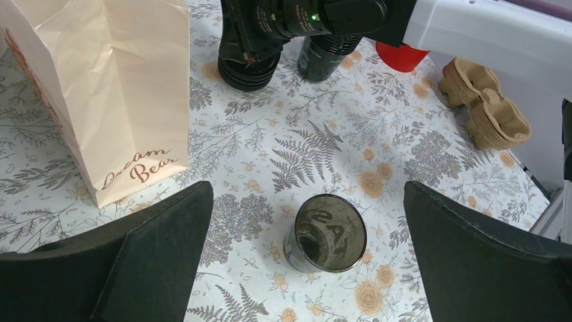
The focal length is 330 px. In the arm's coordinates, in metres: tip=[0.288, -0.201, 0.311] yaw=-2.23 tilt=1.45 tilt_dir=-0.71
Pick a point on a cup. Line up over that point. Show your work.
Cup: at (325, 239)
Spot straight below the gripper: (219, 285)
Gap right in the picture ≈ 0.130 m
Gap up in the picture ≈ 0.064 m
Picture right, in the arm's axes = (cos(yaw), sin(yaw)) = (cos(-2.23), sin(-2.23)) = (-0.612, -0.790)
Picture up, in the arm's axes = (-sin(yaw), cos(yaw)) = (0.790, -0.612)
Move = gap right * picture right + gap up * picture up = 0.130 * (-0.612, -0.790) + 0.064 * (0.790, -0.612) = (-0.029, -0.142) m
Goal = tip + move = (0.288, -0.201) + (-0.029, -0.142) = (0.259, -0.343) m
Distance to move = sqrt((-0.029)^2 + (-0.142)^2) = 0.145 m
Lined up before the move (within 0.02 m)? 0.145 >= 0.02, so no
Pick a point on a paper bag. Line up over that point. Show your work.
Paper bag: at (89, 13)
Spot straight below the gripper: (219, 285)
Gap right in the picture ≈ -0.133 m
Gap up in the picture ≈ 0.117 m
Picture right, in the arm's axes = (cos(yaw), sin(yaw)) = (cos(-2.23), sin(-2.23)) = (-0.612, -0.790)
Picture up, in the arm's axes = (-sin(yaw), cos(yaw)) = (0.790, -0.612)
Move = gap right * picture right + gap up * picture up = -0.133 * (-0.612, -0.790) + 0.117 * (0.790, -0.612) = (0.174, 0.033) m
Goal = tip + move = (0.288, -0.201) + (0.174, 0.033) = (0.462, -0.168) m
Distance to move = sqrt(0.174^2 + 0.033^2) = 0.177 m
Lined up before the move (within 0.02 m)? 0.177 >= 0.02, so no
